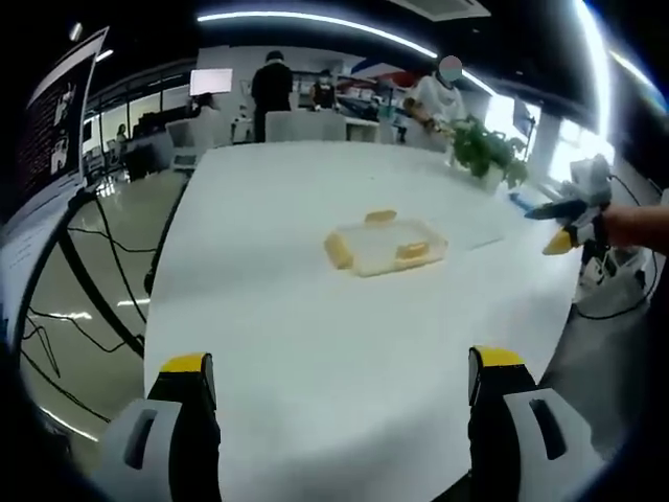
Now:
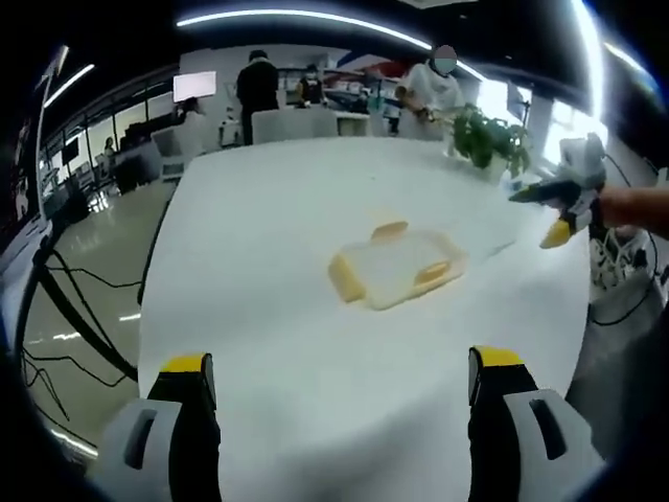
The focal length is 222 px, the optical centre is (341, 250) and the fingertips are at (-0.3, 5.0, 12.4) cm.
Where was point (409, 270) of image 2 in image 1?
[392, 247]
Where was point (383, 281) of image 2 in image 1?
[369, 255]
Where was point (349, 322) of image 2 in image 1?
[336, 286]
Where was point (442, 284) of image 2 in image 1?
[423, 264]
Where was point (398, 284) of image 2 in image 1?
[383, 259]
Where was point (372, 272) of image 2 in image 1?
[361, 247]
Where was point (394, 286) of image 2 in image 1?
[379, 259]
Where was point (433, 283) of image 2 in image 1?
[414, 261]
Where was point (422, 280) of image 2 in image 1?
[404, 256]
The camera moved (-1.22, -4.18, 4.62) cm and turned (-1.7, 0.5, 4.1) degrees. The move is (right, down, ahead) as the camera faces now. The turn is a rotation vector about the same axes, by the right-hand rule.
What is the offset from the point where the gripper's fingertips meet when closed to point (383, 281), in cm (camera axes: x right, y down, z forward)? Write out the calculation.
Match in image 1: (369, 255)
Lens distortion: small
Corrected for the turn = (369, 255) rotated by (1.7, -0.5, -4.1) degrees = (367, 246)
Disparity in y = 246 - 281 = -35 px
Pixels from centre = 246 - 250 = -4 px
Depth = (focal length * move down - pixels from centre * move ahead) / disparity = (222 * (-4.18) - (-4) * 4.62) / (-35) = (-927.96 - (-18.48)) / (-35) = -909.48 / (-35) = 26.0 cm
Right of the camera: about 4.9 cm
Down from the camera: about 3.8 cm
Offset = (right, down, depth) - fingertips = (4.9, 3.8, 26.0) - (-0.3, 5.0, 12.4) = (5.2, -1.2, 13.6) cm
Would the fingertips close on that exact spot? no
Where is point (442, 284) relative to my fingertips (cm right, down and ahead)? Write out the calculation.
Match in image 1: (423, 264)
Lens distortion: too large to triangulate
Depth: about 26.9 cm
Right of the camera: about 13.3 cm
Down from the camera: about 4.6 cm
Offset = (right, down, depth) - fingertips = (13.3, 4.6, 26.9) - (-0.3, 5.0, 12.4) = (13.6, -0.4, 14.5) cm
Would the fingertips close on that exact spot? no
